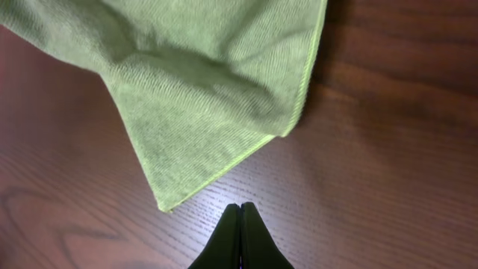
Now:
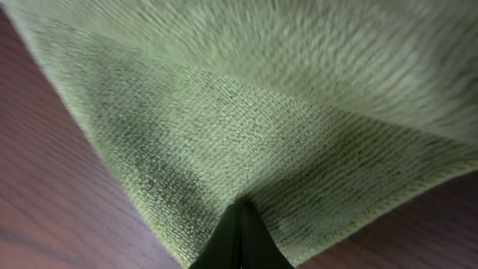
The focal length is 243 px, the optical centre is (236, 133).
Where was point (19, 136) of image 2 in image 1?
[93, 171]
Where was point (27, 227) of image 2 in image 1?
[93, 223]
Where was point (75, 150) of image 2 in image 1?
[117, 172]
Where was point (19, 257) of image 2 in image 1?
[88, 245]
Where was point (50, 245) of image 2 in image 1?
[104, 231]
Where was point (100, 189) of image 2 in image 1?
[129, 190]
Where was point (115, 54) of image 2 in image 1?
[133, 125]
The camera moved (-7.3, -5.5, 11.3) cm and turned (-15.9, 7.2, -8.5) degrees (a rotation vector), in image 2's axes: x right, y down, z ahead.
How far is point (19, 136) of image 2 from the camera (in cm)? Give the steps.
In image 1: (93, 171)
Lens distortion: small
Corrected for the turn = (93, 171) rotated by (15.9, -7.2, 8.5) degrees = (48, 77)
Shift in y = 77 - 136 = -59 px
Pixels from centre = 77 - 133 = -56 px
Depth = (focal length * move down - pixels from centre * move ahead) / shift = (243 * (-5.5) - (-56) * 11.3) / (-59) = (-1336.5 - (-632.8)) / (-59) = -703.7 / (-59) = 11.9 cm
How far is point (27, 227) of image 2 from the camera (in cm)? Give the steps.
In image 1: (93, 223)
Lens distortion: small
Corrected for the turn = (93, 223) rotated by (15.9, -7.2, 8.5) degrees = (50, 132)
Shift in y = 132 - 227 = -95 px
Pixels from centre = 132 - 133 = -1 px
Depth = (focal length * move down - pixels from centre * move ahead) / shift = (243 * (-5.5) - (-1) * 11.3) / (-95) = (-1336.5 - (-11.3)) / (-95) = -1325.2 / (-95) = 13.9 cm
